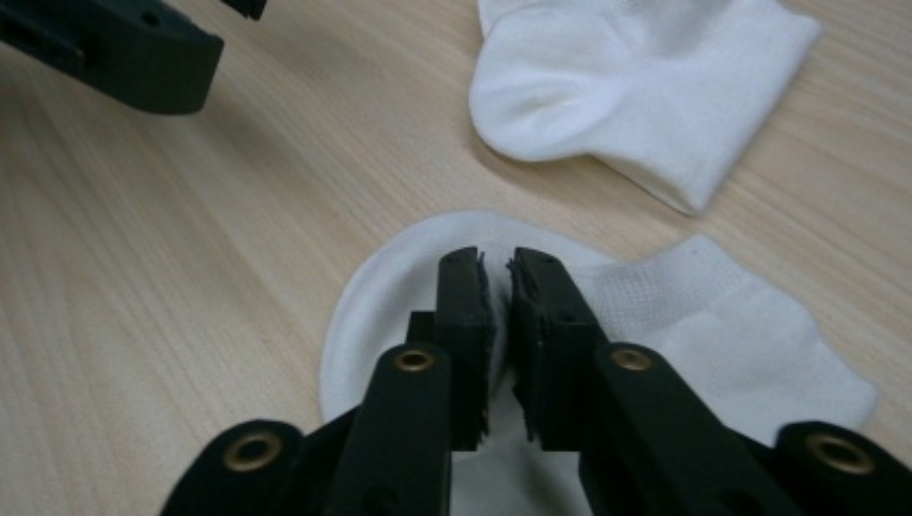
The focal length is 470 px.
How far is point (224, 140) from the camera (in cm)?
15.0
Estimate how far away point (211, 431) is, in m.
0.109
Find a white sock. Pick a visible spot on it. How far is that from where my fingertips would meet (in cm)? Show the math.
Where the fingertips would meet: pixel (492, 284), depth: about 11.2 cm
White sock: pixel (642, 82), depth: about 13.9 cm
Ahead = object depth - fingertip depth = 13.9 - 11.2 = 2.7 cm
Right of the fingertips: about 4.7 cm
Down from the fingertips: about -5.9 cm
Total distance = sqrt(ahead^2 + right^2 + down^2) = sqrt(2.7^2 + 4.7^2 + (-5.9)^2) = 8.0 cm
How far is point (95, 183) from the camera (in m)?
0.145
